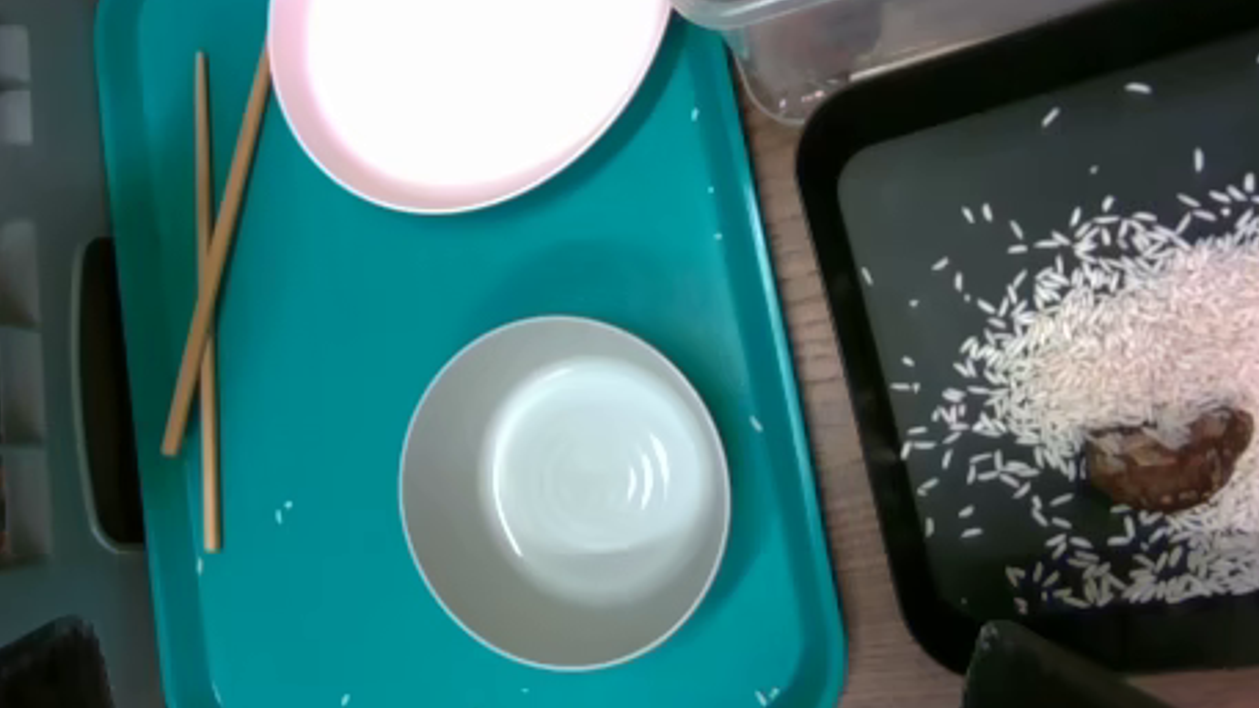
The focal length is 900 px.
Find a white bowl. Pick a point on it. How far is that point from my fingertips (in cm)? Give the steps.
Where the fingertips would meet: pixel (530, 669), depth ≈ 9.5 cm
White bowl: pixel (560, 469), depth ≈ 34.7 cm
Ahead = object depth − fingertip depth = 34.7 − 9.5 = 25.2 cm
Right of the fingertips ≈ 1.1 cm
Down from the fingertips ≈ 1.5 cm
Distance = √(ahead² + right² + down²) = √(25.2² + 1.1² + 1.5²) = 25.3 cm
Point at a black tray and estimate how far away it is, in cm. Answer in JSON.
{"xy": [929, 141], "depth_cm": 30.6}
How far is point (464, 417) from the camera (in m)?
0.340
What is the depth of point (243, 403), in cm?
41.6
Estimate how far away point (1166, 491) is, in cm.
25.8
